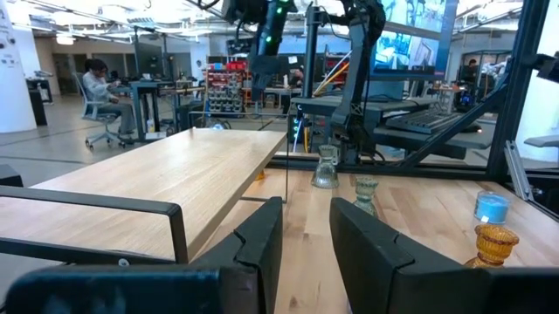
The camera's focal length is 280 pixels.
Is 10 centimetres more than the distance from the fingertips to the black frame rail seen at <39, 249>? Answer yes or no. no
